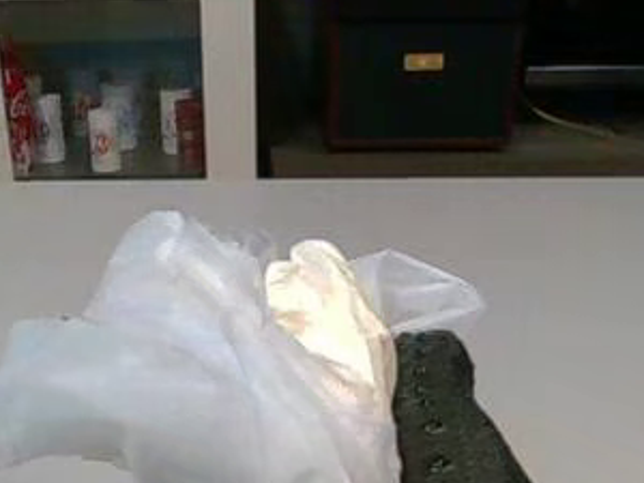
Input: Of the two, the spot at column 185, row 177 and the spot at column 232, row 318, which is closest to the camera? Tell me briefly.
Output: That would be the spot at column 232, row 318.
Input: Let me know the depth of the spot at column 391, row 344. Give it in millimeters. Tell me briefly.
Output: That's 84 mm.
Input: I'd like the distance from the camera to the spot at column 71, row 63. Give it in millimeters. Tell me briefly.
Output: Close to 1037 mm.
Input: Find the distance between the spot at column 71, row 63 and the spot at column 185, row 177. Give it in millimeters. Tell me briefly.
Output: Roughly 192 mm in a straight line.
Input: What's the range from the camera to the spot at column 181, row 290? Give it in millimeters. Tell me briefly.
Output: I'd say 74 mm.
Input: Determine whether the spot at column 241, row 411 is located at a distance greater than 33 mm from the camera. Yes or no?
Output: yes
